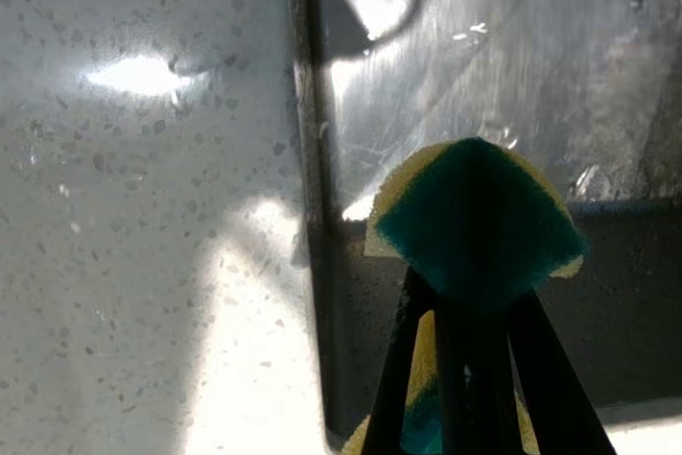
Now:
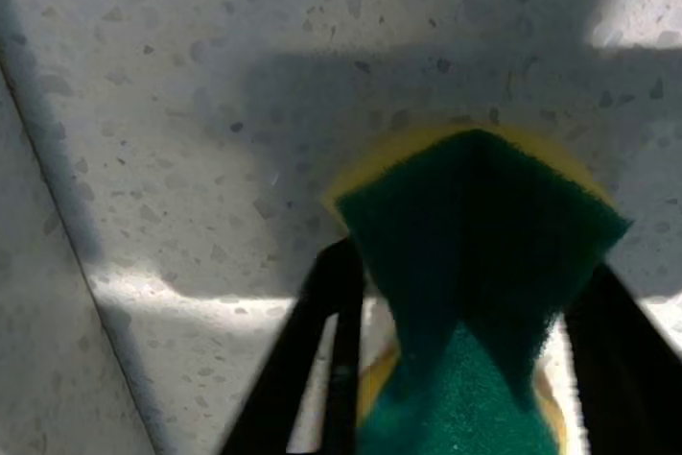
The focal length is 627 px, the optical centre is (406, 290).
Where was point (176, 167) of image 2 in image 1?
out of view
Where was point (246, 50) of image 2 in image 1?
out of view
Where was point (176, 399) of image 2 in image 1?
out of view
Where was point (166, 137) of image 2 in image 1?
out of view
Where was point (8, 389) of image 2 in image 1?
out of view
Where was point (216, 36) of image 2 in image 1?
out of view
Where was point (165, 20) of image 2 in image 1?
out of view
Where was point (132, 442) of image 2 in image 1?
out of view
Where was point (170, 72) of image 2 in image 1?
out of view
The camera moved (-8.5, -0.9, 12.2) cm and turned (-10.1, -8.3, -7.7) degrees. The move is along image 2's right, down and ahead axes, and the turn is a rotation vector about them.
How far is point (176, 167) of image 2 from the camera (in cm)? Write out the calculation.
Same point in image 1: out of view, so can't triangulate
Depth by eye ≈ 11.8 cm
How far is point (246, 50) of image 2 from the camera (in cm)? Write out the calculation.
Same point in image 1: out of view, so can't triangulate
Depth by eye ≈ 10.3 cm
